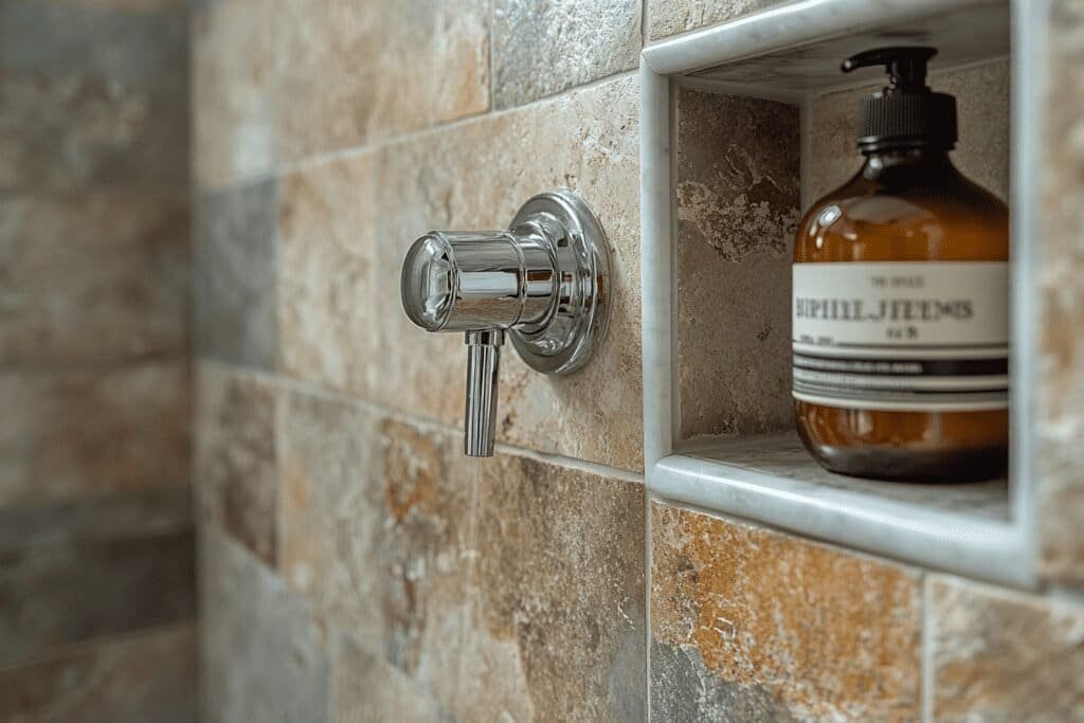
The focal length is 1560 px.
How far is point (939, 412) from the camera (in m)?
0.57
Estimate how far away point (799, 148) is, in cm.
71.4
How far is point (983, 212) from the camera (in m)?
0.58
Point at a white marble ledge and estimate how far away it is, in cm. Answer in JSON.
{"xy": [850, 505], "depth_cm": 58.0}
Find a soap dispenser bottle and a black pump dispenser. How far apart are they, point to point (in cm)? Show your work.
Soap dispenser bottle: at (902, 299), depth: about 57.3 cm
Black pump dispenser: at (903, 103), depth: about 59.1 cm
Offset in the image plane: about 7.5 cm
Depth offset = 59.1 - 57.3 = 1.8 cm
Distance = sqrt(offset in the image plane^2 + depth offset^2) = sqrt(7.5^2 + 1.8^2) = 7.7 cm
